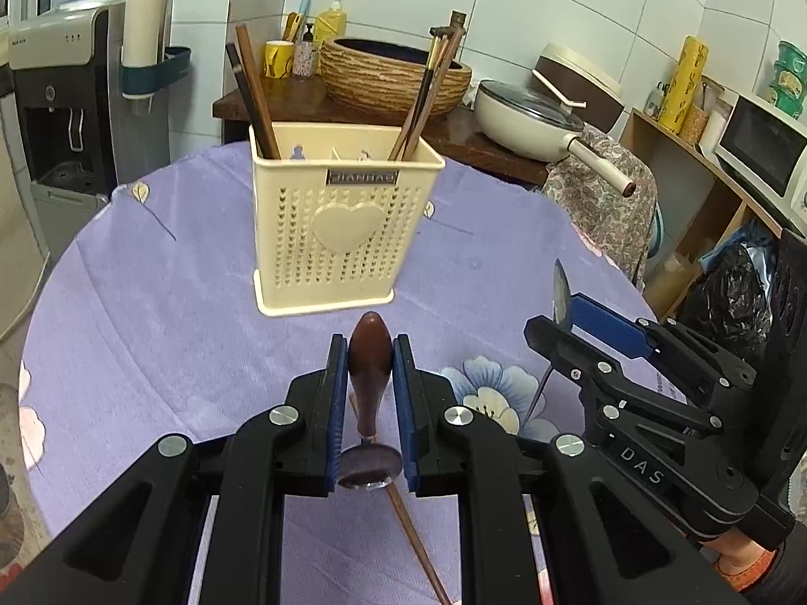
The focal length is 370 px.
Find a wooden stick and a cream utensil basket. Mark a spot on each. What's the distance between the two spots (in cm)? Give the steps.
Wooden stick: at (396, 499), depth ≈ 21.1 cm
Cream utensil basket: at (336, 211), depth ≈ 26.5 cm
Difference in the image plane ≈ 20.5 cm
Depth difference = 26.5 - 21.1 = 5.4 cm
Total distance = sqrt(difference in the image plane^2 + depth difference^2) = sqrt(20.5^2 + 5.4^2) = 21.2 cm
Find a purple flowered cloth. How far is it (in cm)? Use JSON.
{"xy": [147, 340], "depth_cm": 26.7}
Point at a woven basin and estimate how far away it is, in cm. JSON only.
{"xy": [376, 76], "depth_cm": 71.9}
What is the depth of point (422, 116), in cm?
29.7
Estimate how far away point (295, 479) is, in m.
0.061
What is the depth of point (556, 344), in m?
0.151
